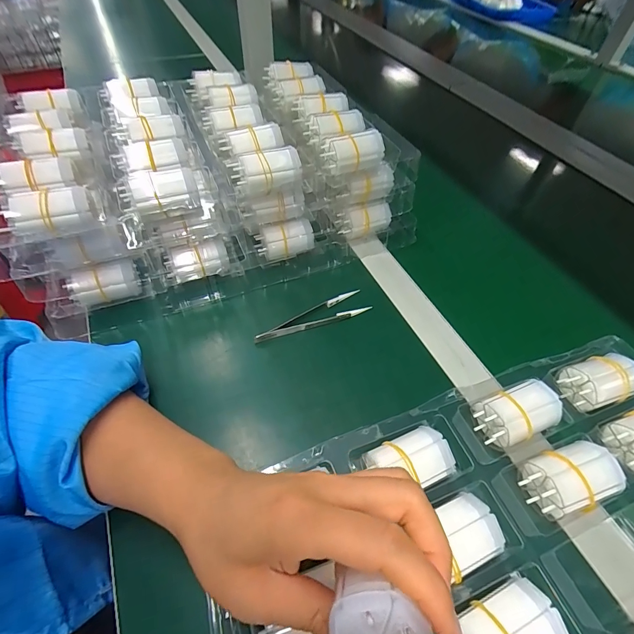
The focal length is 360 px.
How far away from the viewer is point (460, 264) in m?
1.05

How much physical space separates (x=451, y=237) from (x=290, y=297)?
0.71m

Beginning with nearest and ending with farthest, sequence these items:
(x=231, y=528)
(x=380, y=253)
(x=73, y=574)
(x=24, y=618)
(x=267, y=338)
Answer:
(x=231, y=528) → (x=24, y=618) → (x=73, y=574) → (x=267, y=338) → (x=380, y=253)

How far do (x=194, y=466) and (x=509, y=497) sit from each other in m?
0.23

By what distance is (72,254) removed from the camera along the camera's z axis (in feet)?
1.11

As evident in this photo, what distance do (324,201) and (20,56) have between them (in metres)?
2.13

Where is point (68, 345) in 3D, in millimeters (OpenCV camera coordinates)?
(-184, 21, 266)

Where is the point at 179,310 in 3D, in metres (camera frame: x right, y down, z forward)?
(-0.143, -0.007, 0.374)

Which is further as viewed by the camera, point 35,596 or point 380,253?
point 380,253

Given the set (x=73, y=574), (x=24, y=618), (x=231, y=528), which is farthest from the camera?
(x=73, y=574)

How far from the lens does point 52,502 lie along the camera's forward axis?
0.22 metres

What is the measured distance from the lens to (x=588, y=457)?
260 millimetres

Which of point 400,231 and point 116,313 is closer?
point 116,313

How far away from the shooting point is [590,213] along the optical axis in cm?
106.2

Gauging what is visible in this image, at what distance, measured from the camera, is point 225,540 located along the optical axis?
0.535 ft

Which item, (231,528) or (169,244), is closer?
(231,528)

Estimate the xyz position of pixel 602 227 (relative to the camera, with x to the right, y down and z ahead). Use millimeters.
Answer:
(841, -262, 1061)

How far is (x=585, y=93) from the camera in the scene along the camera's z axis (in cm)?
99.1

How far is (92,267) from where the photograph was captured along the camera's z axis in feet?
1.15

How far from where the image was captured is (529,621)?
0.662ft

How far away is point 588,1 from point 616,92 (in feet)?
1.06

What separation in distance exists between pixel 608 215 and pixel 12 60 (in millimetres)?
2445

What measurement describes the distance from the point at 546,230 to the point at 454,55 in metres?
1.36
